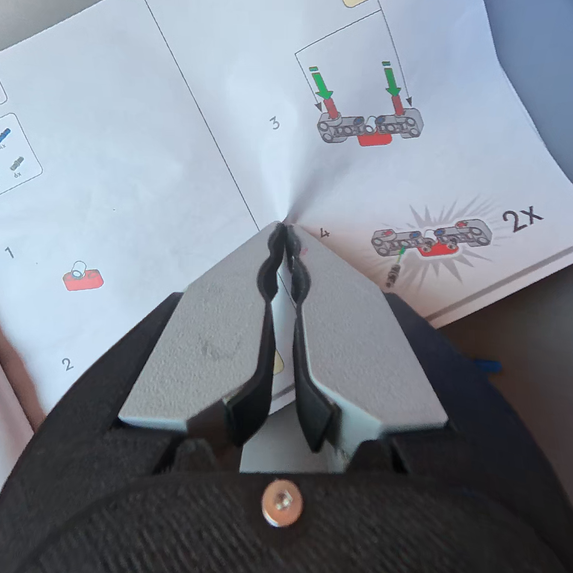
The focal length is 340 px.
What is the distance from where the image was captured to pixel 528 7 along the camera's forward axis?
6.03 inches

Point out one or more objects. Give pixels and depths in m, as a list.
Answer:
- open instruction booklet (186, 118): 0.148 m

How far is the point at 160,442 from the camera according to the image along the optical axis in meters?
0.06

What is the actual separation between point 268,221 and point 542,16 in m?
0.16

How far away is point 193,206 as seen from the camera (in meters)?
0.15

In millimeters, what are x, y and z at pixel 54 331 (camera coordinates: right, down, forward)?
(-100, 18, 148)

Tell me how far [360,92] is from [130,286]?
13.4 centimetres

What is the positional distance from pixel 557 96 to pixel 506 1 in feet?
0.17

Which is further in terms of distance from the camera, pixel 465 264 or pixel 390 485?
pixel 465 264

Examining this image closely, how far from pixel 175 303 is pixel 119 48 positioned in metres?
0.13

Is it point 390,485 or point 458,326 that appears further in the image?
point 458,326

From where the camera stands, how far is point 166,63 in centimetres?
14.6

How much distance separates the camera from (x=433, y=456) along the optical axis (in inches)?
2.43

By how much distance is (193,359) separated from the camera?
7.8 cm

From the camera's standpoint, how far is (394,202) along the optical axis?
152mm

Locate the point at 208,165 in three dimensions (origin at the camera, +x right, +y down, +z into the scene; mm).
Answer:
(-35, -55, 149)

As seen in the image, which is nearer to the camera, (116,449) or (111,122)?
(116,449)

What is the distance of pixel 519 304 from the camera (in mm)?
159
